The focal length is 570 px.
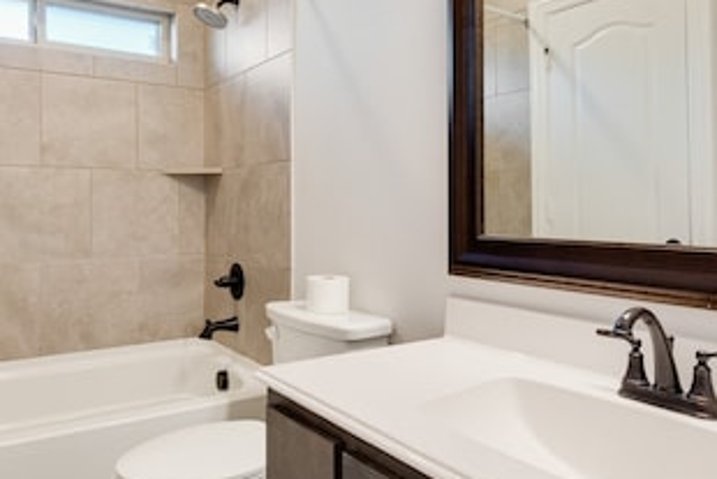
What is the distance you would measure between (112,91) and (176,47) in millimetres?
400

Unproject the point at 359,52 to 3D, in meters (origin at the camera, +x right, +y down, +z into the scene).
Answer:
(-0.01, -0.59, 1.77)

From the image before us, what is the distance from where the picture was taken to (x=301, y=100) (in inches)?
81.7

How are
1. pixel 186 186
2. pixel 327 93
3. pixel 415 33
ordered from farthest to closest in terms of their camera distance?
1. pixel 186 186
2. pixel 327 93
3. pixel 415 33

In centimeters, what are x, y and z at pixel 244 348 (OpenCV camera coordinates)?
(-53, 48, 257)

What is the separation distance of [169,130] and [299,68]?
97cm

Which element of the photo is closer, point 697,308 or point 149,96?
point 697,308

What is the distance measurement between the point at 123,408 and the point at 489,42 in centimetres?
215

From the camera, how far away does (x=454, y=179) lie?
143cm

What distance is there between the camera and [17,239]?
2373 millimetres

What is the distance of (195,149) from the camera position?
2.83 m

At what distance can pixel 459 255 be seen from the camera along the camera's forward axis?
1.44 metres

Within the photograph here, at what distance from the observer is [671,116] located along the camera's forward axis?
42.2 inches

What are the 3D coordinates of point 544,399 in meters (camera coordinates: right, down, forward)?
(0.32, 0.28, 1.07)

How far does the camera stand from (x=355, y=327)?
1.61 m

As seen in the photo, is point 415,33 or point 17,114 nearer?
point 415,33

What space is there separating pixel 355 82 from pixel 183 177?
1.34 metres

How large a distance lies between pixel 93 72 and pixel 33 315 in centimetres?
112

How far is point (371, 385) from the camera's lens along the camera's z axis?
103 centimetres

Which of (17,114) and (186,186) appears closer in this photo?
(17,114)

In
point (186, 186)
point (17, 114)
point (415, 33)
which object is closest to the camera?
point (415, 33)

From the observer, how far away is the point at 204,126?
283 centimetres

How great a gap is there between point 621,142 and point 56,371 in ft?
7.60
